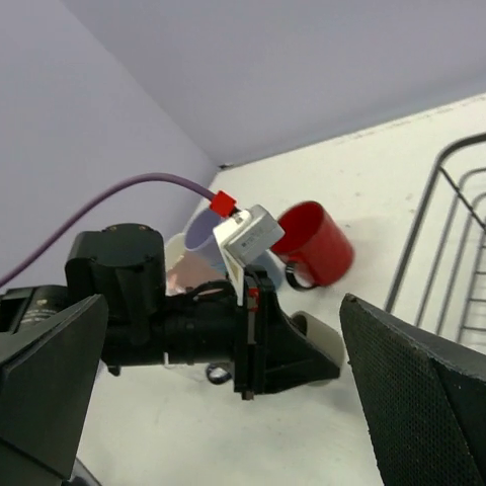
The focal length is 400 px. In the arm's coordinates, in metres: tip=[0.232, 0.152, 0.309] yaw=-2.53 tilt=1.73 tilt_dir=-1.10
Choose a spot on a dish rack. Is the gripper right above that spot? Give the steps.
Dish rack: at (467, 277)
Going straight down, the gripper lands: below the image
Offset right in the image ≈ 0.080 m
Offset up in the image ≈ 0.197 m
Image right, in the arm's axes = (cos(yaw), sin(yaw)) = (cos(-2.53), sin(-2.53)) = (-0.819, -0.574)
Image up, in the arm's axes = (-sin(yaw), cos(yaw)) = (0.574, -0.819)
Move = offset right × image right + offset up × image up = 0.080 × (-0.819, -0.574) + 0.197 × (0.574, -0.819) = (0.048, -0.207) m
New position = tip + move = (0.232, 0.152) + (0.048, -0.207) = (0.280, -0.055) m
Distance to move = √(0.048² + (-0.207)²) = 0.212 m
Lined up (within 0.02 m)? 0.212 ≥ 0.02, so no
